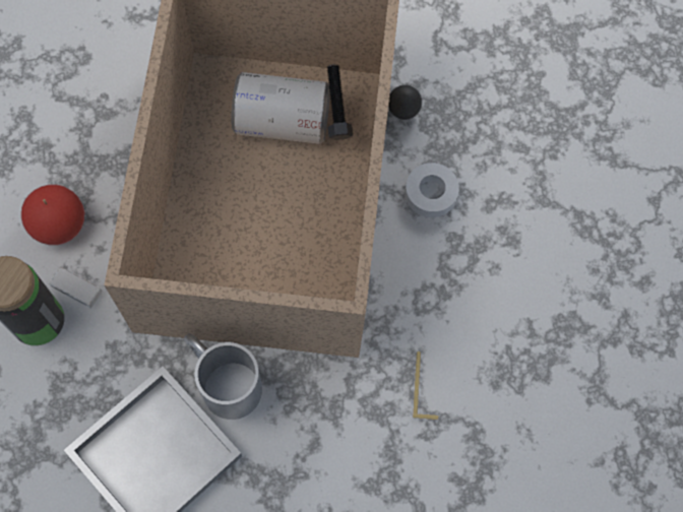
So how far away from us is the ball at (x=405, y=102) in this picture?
Depth: 1274 millimeters.
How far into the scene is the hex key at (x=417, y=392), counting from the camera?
I'd estimate 1188 millimeters.
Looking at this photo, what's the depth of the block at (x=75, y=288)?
Roughly 1212 millimeters.
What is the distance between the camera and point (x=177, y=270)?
Close to 1233 millimeters.
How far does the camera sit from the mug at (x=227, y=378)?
Depth: 1190 millimeters.
